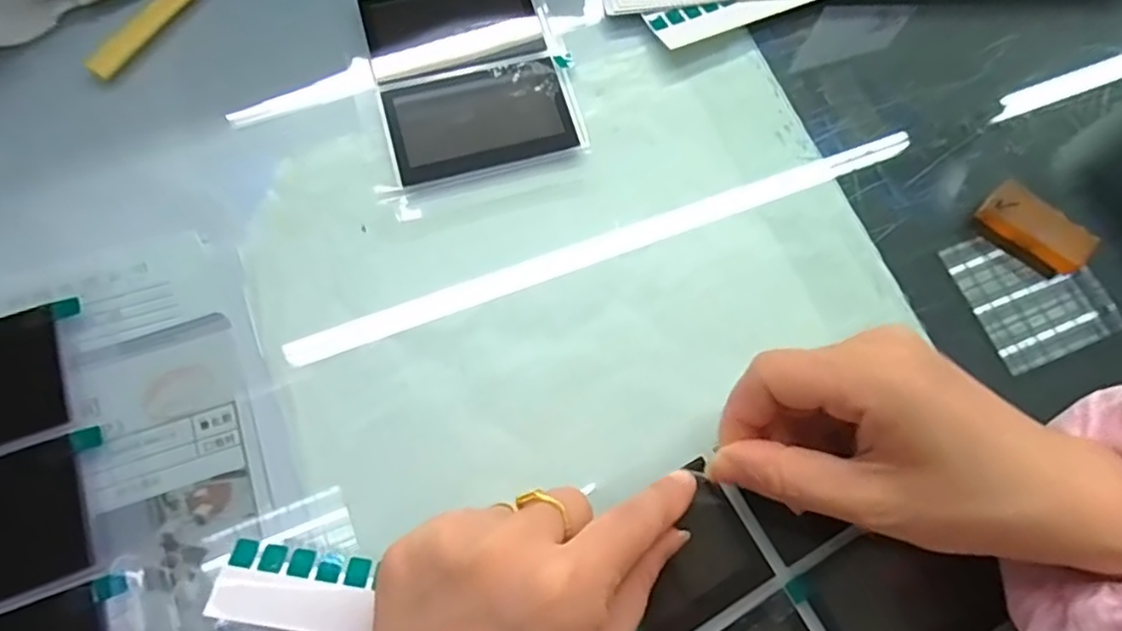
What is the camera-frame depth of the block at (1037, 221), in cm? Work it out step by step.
Edges: (987, 197), (1085, 264)
Actual span across the line of sight ≈ 5.5 cm
Span in pixels = √((1085 − 987)² + (264 − 197)²) = 119 px
Focal length ≈ 640 px
Distance from the camera = focal length × actual span ÷ span in pixels = 640 × 5.5 ÷ 119 = 29.6 cm
